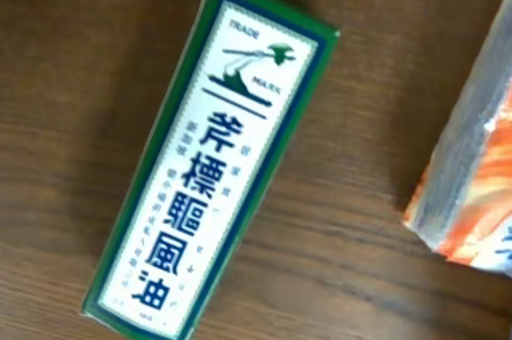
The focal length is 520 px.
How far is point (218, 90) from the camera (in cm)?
12.3
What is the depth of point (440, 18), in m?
0.14
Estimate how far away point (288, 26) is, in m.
0.12
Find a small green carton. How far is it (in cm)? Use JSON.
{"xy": [260, 45], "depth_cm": 11.9}
